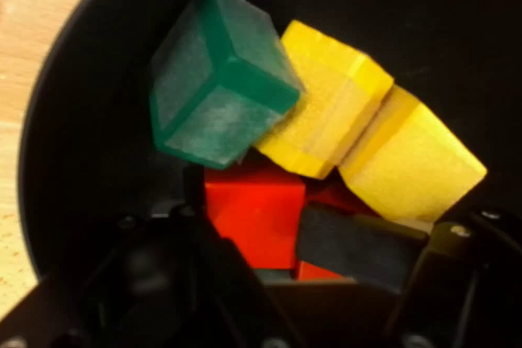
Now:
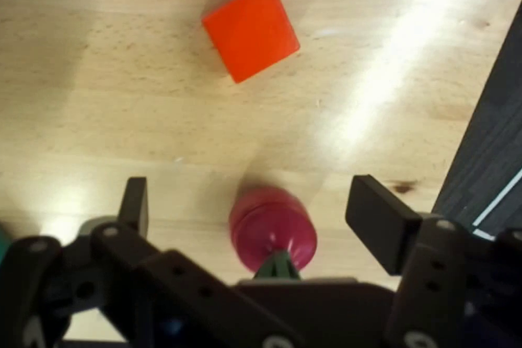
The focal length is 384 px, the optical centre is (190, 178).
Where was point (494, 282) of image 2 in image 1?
on the gripper
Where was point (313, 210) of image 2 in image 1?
out of view
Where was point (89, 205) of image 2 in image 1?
out of view
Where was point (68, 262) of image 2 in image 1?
on the gripper
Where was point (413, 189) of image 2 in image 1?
out of view
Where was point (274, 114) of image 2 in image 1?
out of view
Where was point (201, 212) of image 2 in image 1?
out of view
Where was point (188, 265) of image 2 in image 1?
on the gripper
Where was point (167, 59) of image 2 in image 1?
out of view
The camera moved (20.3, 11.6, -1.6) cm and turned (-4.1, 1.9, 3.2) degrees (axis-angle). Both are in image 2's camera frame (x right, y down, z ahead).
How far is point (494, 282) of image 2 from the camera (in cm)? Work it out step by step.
Match in image 1: it moves with the camera, so can't triangulate
Depth ≈ 11.5 cm
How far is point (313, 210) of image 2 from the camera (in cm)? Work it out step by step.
Match in image 1: out of view, so can't triangulate
Depth ≈ 27.2 cm
